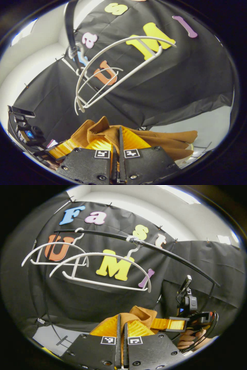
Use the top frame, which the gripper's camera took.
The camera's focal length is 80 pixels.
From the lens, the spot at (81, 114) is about 113.4 centimeters away.
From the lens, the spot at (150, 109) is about 115.4 centimeters away.
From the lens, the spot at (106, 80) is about 104.1 centimeters away.
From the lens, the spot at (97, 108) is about 106.9 centimeters away.
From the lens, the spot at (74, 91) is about 104.4 centimeters away.
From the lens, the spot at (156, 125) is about 137.1 centimeters away.
